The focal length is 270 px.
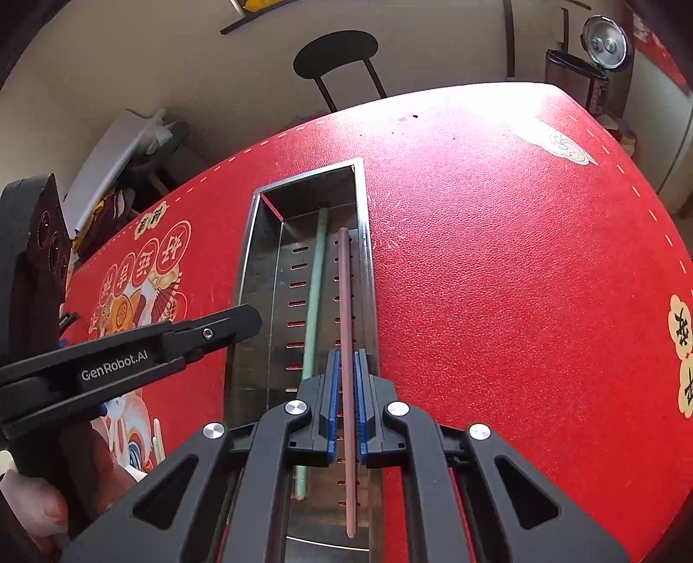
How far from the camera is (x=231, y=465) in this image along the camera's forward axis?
6.4 cm

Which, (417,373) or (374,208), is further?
(374,208)

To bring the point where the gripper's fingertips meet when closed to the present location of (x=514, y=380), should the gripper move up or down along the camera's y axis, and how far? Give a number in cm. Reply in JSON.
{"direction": "down", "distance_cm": 2.1}

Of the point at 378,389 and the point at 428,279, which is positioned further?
the point at 428,279

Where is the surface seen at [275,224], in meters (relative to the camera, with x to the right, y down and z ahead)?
(-0.061, -0.056, 0.225)

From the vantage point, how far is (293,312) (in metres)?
0.20

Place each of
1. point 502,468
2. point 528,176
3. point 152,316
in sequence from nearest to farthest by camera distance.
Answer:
point 502,468 → point 528,176 → point 152,316

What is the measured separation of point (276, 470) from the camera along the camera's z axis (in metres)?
0.05

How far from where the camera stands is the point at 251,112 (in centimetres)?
85.6

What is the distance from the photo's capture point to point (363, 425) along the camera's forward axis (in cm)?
7.5

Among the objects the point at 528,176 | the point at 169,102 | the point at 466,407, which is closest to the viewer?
the point at 466,407

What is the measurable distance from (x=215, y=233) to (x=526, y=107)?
1.355 ft

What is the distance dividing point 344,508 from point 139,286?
36.6 cm

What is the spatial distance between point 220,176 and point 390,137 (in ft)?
0.78

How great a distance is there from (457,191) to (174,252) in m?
0.33

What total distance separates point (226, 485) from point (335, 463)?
4.18 inches

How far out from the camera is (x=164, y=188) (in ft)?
2.74

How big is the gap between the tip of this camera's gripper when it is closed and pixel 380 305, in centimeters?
6.2

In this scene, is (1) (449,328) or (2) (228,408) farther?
(1) (449,328)

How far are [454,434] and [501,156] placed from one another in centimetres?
24.3

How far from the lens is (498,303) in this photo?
0.16 m

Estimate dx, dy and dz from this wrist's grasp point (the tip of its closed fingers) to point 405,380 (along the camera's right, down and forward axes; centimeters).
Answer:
(3.7, 2.1, 2.7)

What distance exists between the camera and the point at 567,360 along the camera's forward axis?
0.12 meters

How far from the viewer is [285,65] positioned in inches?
27.57

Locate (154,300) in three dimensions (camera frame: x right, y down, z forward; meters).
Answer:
(-0.236, 0.015, 0.270)

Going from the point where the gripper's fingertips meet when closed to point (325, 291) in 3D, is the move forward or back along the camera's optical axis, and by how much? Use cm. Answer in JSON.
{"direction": "forward", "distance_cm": 6.7}

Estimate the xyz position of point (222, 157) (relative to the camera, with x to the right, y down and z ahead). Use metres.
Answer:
(-0.557, -0.595, 1.020)
